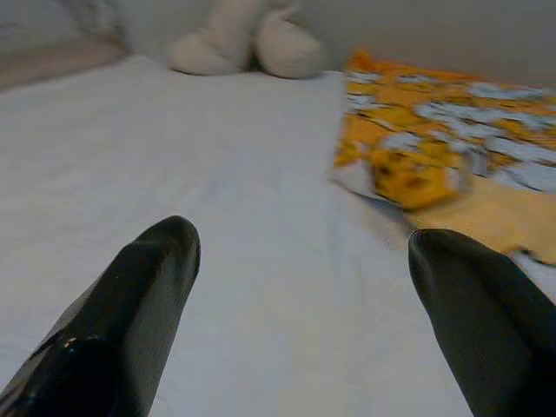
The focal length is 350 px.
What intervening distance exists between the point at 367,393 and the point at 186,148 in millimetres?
449

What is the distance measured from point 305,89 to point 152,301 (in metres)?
0.884

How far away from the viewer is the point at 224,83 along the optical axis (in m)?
0.923

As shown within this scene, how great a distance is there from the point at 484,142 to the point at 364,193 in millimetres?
297

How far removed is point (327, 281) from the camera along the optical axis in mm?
313

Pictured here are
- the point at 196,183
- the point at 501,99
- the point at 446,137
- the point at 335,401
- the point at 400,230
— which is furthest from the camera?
the point at 501,99

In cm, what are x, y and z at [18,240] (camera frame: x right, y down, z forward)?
(-26.1, 3.4, 35.1)

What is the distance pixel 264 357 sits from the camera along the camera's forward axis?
0.248 meters

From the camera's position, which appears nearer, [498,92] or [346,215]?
[346,215]

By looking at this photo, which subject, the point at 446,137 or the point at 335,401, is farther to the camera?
the point at 446,137

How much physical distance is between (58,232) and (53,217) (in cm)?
3.4

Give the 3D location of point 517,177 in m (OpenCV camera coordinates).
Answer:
(0.324, -0.038, 0.470)

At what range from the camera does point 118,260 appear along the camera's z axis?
73mm

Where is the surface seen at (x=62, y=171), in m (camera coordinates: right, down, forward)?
(-0.298, -0.048, 0.483)

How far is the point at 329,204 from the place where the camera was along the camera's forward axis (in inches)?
16.67

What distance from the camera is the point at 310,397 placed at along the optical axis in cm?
22.5

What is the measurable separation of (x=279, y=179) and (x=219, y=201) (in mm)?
94

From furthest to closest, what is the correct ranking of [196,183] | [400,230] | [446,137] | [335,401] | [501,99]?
[501,99] → [446,137] → [196,183] → [400,230] → [335,401]

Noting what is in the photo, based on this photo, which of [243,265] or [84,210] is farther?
[84,210]

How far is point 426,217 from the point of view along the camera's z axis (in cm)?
34.3

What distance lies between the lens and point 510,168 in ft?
1.633

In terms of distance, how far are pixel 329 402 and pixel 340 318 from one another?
6.9 cm

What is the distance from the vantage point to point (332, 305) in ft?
0.951
